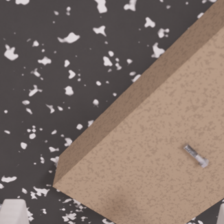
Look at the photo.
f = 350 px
The box @ (212, 104) has a depth from the camera of 6 inches.
The camera is separated from the surface at (159, 160) by 7 inches.
The camera sees the surface at (5, 27) at a depth of 7 inches.
The distance between the lens and the surface at (146, 120) is 7 inches.
